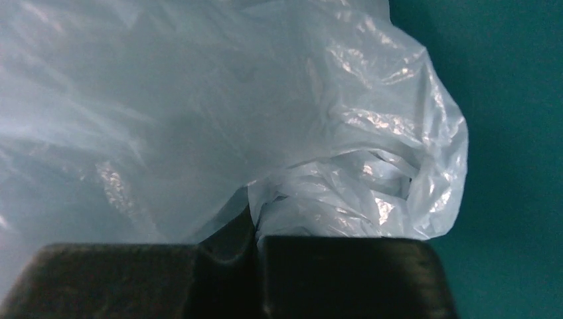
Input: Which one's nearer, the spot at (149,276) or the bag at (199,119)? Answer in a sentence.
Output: Of the spot at (149,276) and the bag at (199,119), the shallower in depth is the spot at (149,276).
